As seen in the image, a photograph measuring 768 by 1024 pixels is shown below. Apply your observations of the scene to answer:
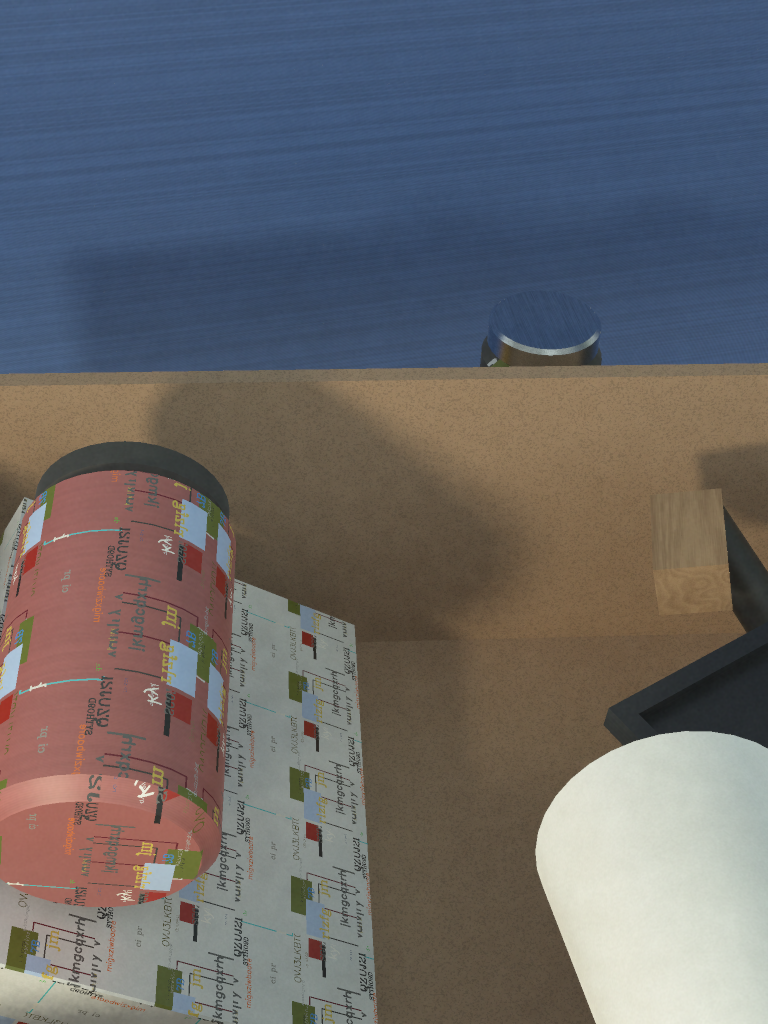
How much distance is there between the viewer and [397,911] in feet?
2.079

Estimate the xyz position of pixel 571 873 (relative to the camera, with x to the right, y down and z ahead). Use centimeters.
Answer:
(5.7, 10.9, 44.0)

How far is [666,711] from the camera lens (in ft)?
1.812

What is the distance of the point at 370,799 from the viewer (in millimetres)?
679

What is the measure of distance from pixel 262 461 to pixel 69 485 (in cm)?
15.3

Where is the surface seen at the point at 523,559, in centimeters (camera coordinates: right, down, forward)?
(6.9, 2.3, 72.1)

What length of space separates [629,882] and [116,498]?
225 mm

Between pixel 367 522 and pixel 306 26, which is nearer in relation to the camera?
pixel 367 522

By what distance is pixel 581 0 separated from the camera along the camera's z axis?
2.670 ft

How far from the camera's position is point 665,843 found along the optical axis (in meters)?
0.419

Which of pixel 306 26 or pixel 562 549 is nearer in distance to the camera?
pixel 562 549

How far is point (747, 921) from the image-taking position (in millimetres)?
393

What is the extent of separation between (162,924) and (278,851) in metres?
0.066

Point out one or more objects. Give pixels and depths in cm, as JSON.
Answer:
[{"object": "block", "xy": [690, 552], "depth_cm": 59.9}]

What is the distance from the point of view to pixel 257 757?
0.600 metres

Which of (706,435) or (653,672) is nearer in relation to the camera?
(706,435)

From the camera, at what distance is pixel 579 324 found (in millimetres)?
714

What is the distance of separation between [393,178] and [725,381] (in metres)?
0.285
